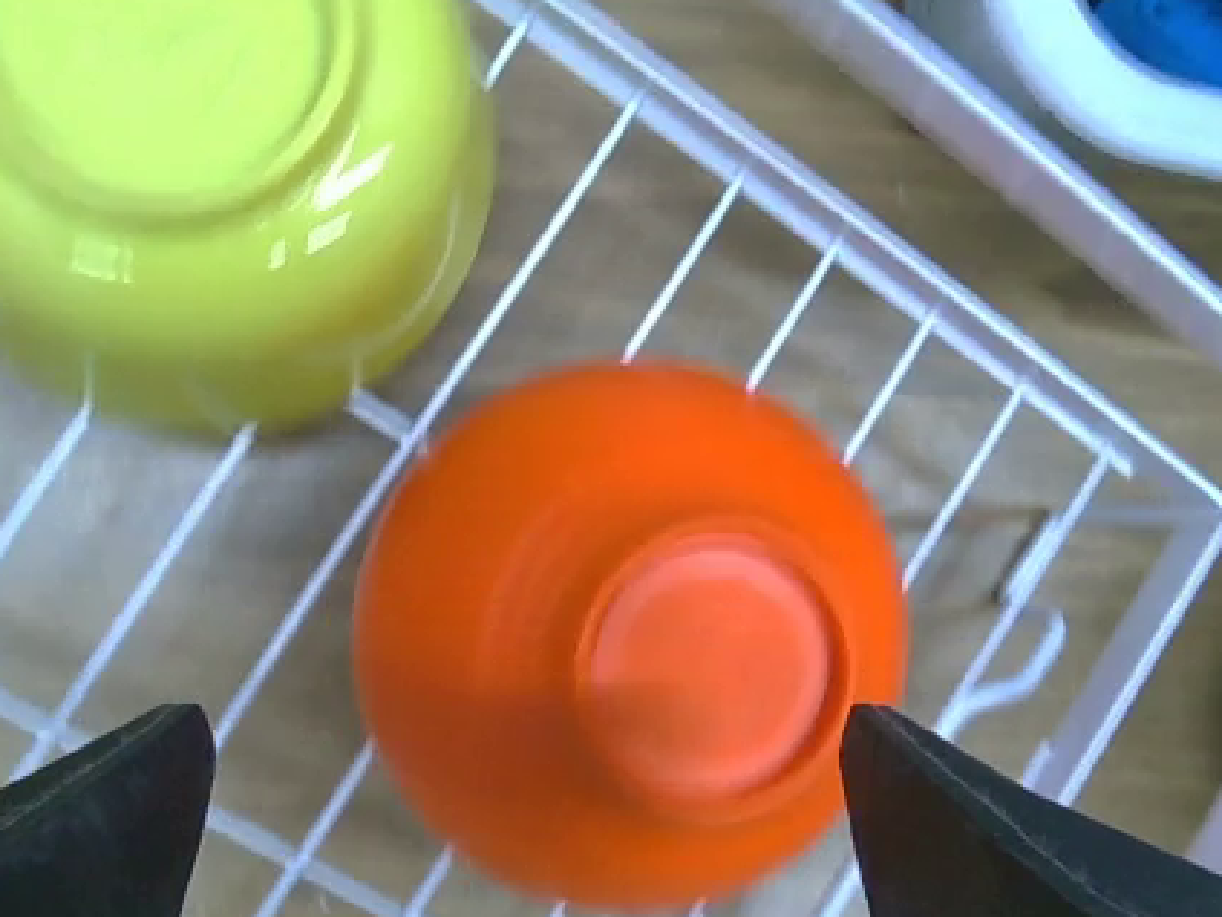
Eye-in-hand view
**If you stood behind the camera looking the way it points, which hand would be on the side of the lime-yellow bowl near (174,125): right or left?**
left

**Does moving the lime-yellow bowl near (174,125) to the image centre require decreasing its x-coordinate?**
no

